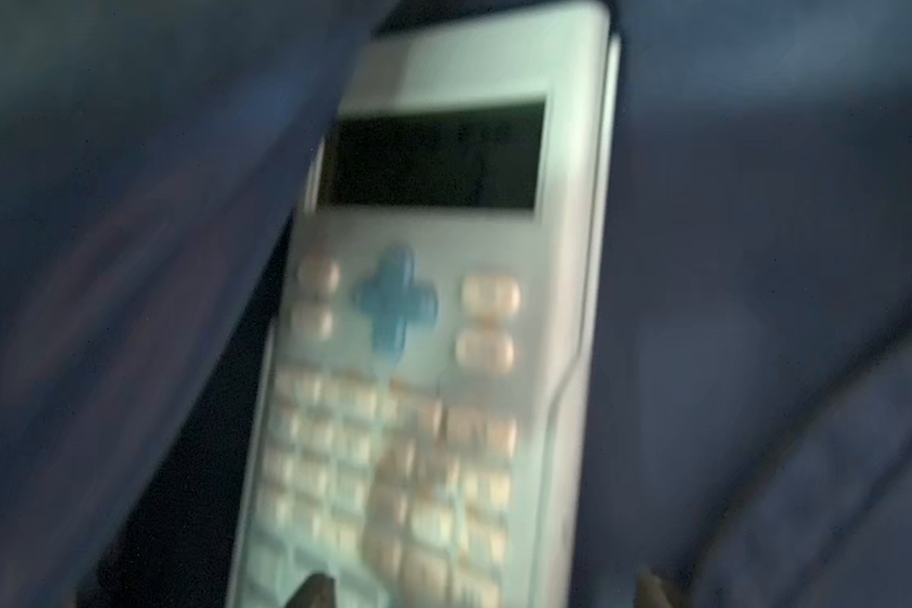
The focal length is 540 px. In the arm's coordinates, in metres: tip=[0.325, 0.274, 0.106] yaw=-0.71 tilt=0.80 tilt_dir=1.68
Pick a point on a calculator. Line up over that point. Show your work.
Calculator: pixel (448, 304)
Where the gripper would land: (480, 550)
Error right in the image ≈ -0.010 m
Error up in the image ≈ 0.040 m
Image right, in the arm's axes = (cos(yaw), sin(yaw)) = (cos(-0.71), sin(-0.71)) = (0.758, -0.652)
Image up, in the arm's axes = (-sin(yaw), cos(yaw)) = (0.652, 0.758)
Move = error right × image right + error up × image up = -0.010 × (0.758, -0.652) + 0.040 × (0.652, 0.758) = (0.019, 0.037) m
New position = tip + move = (0.325, 0.274) + (0.019, 0.037) = (0.344, 0.311) m
Distance to move = √(0.019² + 0.037²) = 0.042 m
Lined up before the move (within 0.02 m)? 0.042 ≥ 0.02, so no
